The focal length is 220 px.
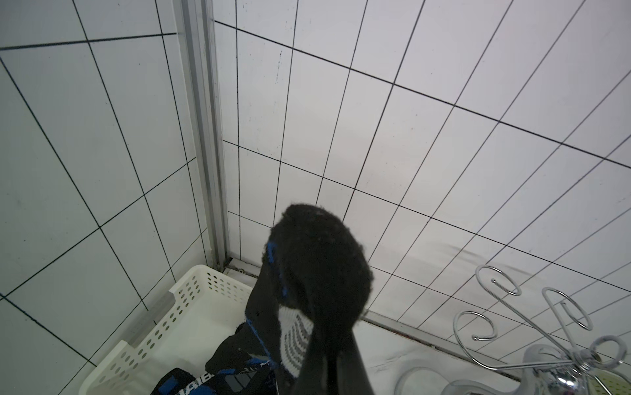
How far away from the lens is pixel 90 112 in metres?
0.224

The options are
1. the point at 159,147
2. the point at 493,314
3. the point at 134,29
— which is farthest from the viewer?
the point at 493,314

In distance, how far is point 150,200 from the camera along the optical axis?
33.1 cm

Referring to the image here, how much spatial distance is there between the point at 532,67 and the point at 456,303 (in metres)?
0.427

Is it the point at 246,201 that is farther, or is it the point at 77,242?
the point at 246,201

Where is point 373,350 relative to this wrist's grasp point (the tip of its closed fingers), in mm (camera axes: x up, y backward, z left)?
(-257, -384, -102)

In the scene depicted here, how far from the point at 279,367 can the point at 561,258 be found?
49.7 cm

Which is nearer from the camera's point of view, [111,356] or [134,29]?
[134,29]

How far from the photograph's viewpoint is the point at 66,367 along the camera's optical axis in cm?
28.6

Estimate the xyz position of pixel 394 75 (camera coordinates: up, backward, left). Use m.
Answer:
(0.142, -0.275, -0.085)

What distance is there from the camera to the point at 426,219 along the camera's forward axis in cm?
38.1

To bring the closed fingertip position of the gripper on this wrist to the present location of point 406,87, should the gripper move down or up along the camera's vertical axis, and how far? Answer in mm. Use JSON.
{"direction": "up", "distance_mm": 181}

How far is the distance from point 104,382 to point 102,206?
0.241m

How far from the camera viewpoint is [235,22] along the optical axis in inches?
11.18

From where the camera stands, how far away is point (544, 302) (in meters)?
0.421

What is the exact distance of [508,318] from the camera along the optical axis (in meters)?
0.468

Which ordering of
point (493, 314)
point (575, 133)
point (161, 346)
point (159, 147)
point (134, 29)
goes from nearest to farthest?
point (134, 29)
point (575, 133)
point (159, 147)
point (161, 346)
point (493, 314)

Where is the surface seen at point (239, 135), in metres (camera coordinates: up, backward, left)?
(0.100, -0.378, 0.148)

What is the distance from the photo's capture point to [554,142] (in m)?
0.274

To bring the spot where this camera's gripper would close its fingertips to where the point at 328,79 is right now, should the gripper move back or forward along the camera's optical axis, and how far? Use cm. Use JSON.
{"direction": "forward", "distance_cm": 20.0}

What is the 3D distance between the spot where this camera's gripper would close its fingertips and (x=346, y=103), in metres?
0.274

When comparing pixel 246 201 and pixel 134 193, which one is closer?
pixel 134 193

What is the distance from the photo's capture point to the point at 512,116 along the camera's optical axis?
269 millimetres

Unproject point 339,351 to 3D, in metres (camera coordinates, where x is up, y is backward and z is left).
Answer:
(-0.046, -0.071, -0.004)

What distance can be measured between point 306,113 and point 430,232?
28.5 cm

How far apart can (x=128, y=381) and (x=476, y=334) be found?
0.687 m

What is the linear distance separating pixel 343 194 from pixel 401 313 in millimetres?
349
